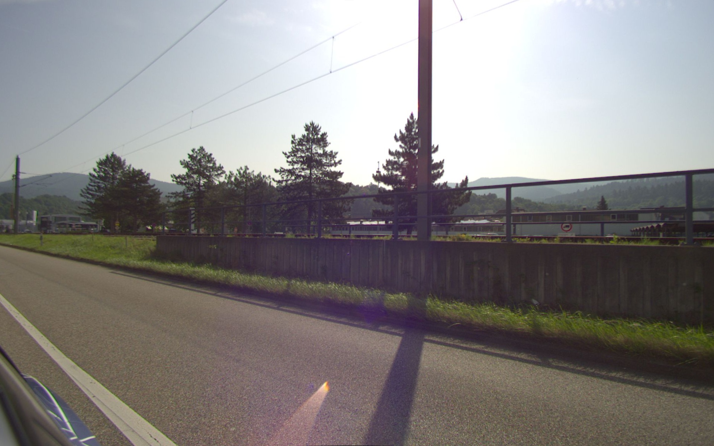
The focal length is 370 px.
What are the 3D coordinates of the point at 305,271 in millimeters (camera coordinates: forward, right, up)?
(9519, -1187, -1243)

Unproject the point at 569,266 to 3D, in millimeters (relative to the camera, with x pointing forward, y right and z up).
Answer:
(5720, 3357, -666)

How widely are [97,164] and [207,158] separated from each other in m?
38.7

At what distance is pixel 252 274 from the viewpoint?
10.5m

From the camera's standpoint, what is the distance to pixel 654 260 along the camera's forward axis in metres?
5.08

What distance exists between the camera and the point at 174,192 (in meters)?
50.1

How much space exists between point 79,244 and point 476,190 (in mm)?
24194

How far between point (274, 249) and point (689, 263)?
8.60 meters

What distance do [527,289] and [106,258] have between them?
17.1 metres

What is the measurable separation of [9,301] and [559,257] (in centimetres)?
1098

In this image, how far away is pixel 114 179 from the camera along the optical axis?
7308 centimetres

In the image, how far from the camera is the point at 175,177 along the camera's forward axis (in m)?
50.8

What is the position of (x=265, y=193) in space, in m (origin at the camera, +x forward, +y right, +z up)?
(43.45, -10.09, 3.28)

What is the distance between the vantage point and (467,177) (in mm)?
26299

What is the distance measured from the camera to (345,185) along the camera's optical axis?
37.2m

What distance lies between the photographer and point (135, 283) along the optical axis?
10.7 m

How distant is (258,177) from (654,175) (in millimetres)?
41893

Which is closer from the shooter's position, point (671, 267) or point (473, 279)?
point (671, 267)

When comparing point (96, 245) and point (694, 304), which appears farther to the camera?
point (96, 245)

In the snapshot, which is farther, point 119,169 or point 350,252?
point 119,169

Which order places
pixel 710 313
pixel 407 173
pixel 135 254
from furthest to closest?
pixel 407 173 → pixel 135 254 → pixel 710 313

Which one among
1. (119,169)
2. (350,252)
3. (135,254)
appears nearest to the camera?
(350,252)

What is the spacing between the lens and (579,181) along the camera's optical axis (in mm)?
5821
